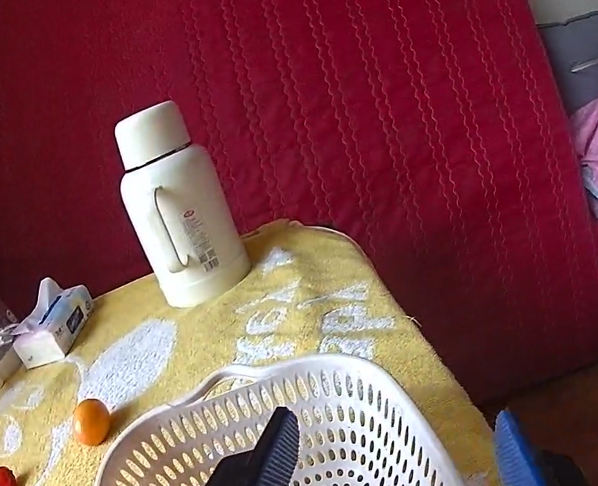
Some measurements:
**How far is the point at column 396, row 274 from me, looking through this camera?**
103 cm.

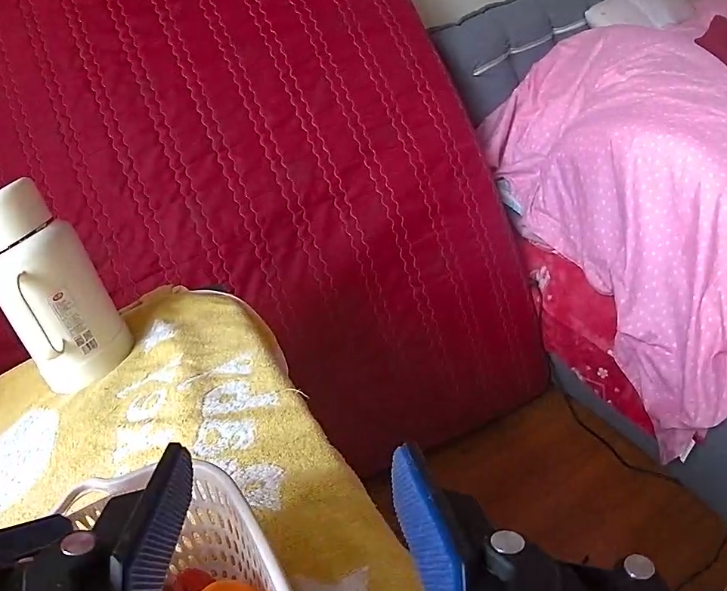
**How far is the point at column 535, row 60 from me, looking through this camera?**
136 cm.

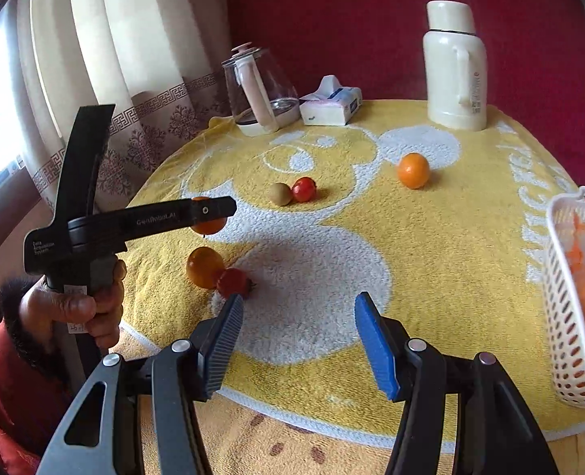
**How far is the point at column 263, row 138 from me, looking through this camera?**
48 cm.

